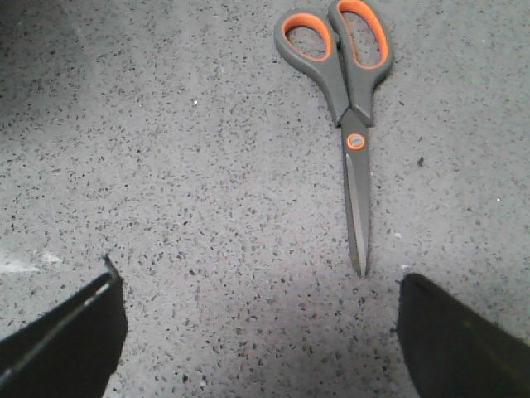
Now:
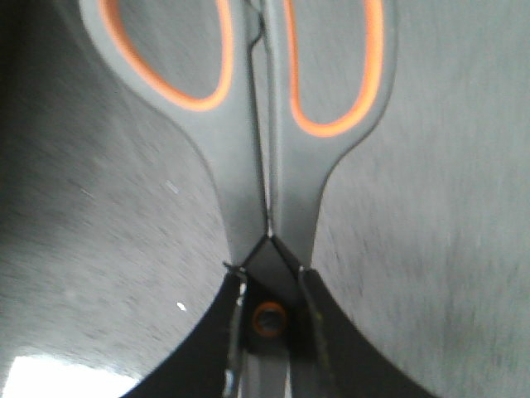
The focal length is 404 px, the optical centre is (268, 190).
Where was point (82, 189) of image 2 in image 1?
[59, 54]
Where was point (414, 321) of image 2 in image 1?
[470, 121]
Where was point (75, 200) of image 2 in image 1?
[53, 65]
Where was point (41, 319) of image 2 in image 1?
[32, 187]
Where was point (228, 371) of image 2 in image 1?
on the gripper
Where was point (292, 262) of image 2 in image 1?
moved
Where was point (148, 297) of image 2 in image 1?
[158, 146]
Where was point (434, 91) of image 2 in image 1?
out of view
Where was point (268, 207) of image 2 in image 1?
moved
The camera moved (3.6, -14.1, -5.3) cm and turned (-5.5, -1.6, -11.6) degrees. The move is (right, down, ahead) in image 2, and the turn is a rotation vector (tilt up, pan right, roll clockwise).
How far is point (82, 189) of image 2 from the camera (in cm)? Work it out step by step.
Same point in image 1: (59, 54)
Lens distortion: small
With the camera's turn undone = (59, 54) rotated by (5.5, 1.6, 11.6) degrees = (101, -28)
Parallax in y = -28 − 189 = -217 px
Pixels from centre = -28 − 190 = -218 px
Depth = (focal length × move down − pixels from centre × move ahead) ÷ parallax = (404 × (-14.1) − (-218) × (-5.3)) ÷ (-217) = (-5696.4 − 1155.4) ÷ (-217) = -6851.8 ÷ (-217) = 31.6 cm
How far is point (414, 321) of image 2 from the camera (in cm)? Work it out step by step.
Same point in image 1: (470, 121)
Lens distortion: small
With the camera's turn undone = (470, 121) rotated by (5.5, 1.6, 11.6) degrees = (502, 124)
Parallax in y = 124 − 321 = -197 px
Pixels from centre = 124 − 190 = -66 px
Depth = (focal length × move down − pixels from centre × move ahead) ÷ parallax = (404 × (-14.1) − (-66) × (-5.3)) ÷ (-197) = (-5696.4 − 349.8) ÷ (-197) = -6046.2 ÷ (-197) = 30.7 cm
